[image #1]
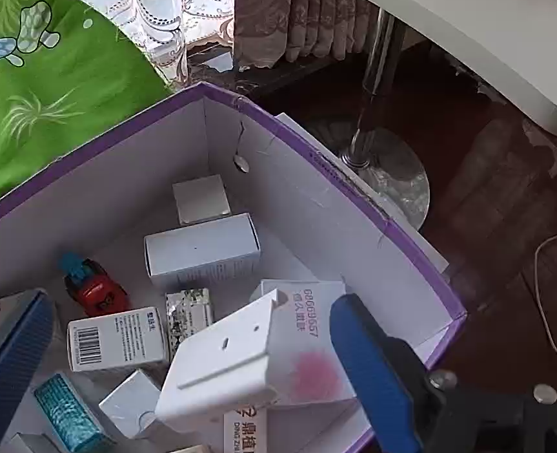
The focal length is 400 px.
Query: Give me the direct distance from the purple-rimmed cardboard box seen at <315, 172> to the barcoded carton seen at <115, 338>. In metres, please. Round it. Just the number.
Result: 0.18
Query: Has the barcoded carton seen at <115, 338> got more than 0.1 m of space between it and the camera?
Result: yes
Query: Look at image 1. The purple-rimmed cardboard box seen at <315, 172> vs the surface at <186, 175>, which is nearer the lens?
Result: purple-rimmed cardboard box seen at <315, 172>
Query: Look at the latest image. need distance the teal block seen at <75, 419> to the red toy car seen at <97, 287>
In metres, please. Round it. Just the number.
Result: 0.10
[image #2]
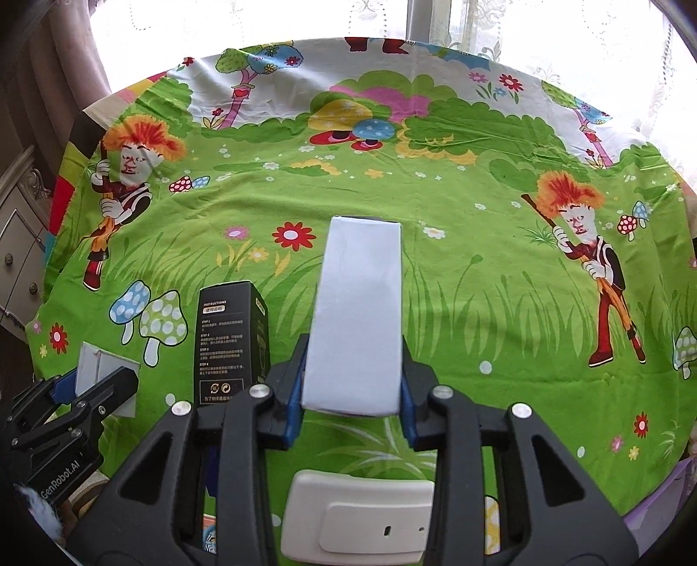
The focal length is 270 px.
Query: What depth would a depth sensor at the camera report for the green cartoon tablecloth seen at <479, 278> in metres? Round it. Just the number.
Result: 0.21
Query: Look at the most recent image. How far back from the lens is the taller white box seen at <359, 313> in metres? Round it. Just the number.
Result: 0.10
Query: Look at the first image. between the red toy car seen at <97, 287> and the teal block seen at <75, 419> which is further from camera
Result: red toy car
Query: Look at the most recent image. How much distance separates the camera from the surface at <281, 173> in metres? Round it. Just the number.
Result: 0.29
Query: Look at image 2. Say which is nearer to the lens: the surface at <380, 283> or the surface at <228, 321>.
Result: surface at <380, 283>
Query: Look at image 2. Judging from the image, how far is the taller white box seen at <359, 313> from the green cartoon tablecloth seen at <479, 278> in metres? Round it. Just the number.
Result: 0.15
